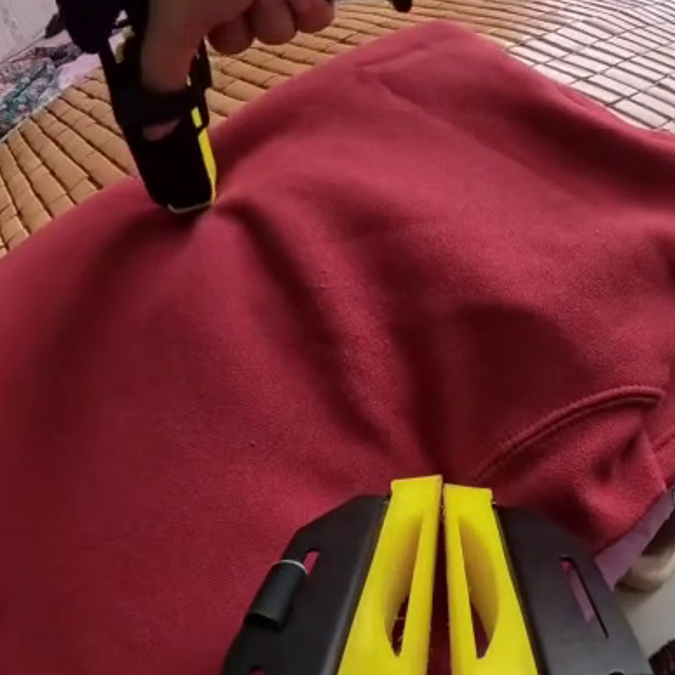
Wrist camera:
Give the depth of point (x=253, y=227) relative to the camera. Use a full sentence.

Point (x=253, y=227) has a depth from the camera of 256 mm.

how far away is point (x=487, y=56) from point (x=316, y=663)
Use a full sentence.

The estimated distance from point (x=487, y=56) to point (x=316, y=663) is 326 mm.

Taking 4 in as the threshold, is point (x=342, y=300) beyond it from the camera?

yes

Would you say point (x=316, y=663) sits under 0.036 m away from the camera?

no

